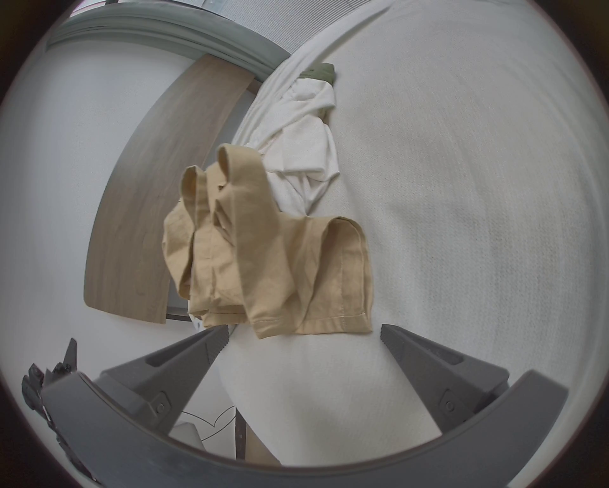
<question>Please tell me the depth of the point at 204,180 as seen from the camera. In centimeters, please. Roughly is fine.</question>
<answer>15 cm</answer>
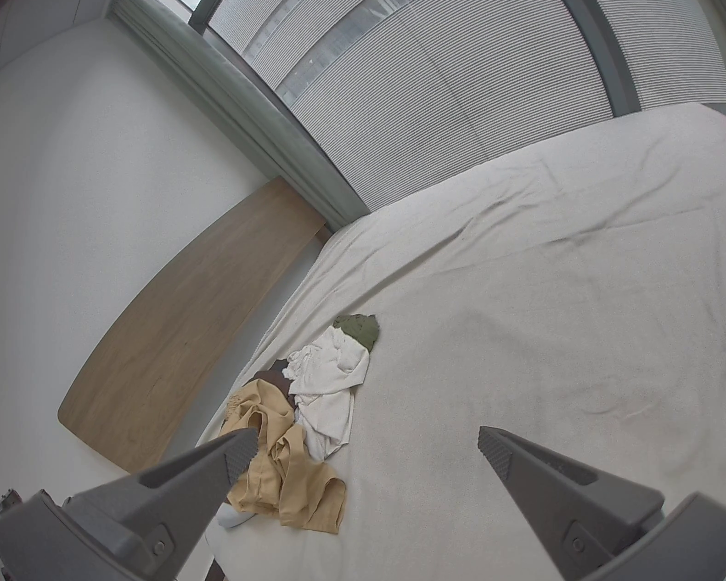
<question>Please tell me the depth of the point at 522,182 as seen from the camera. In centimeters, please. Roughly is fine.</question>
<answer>56 cm</answer>
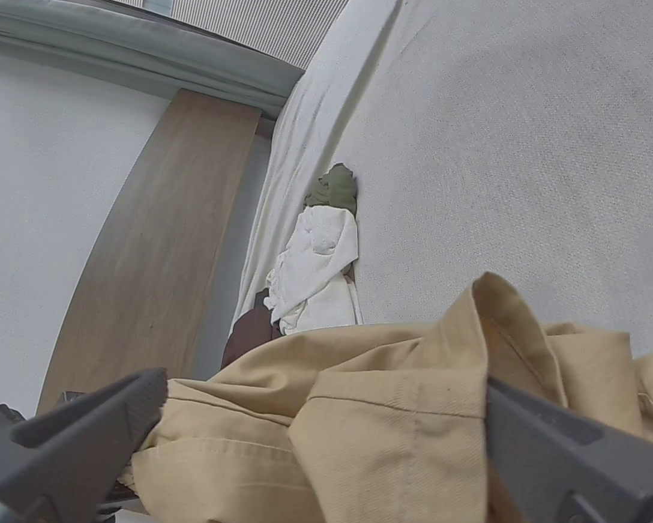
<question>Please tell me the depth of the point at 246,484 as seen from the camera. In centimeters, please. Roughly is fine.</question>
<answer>12 cm</answer>
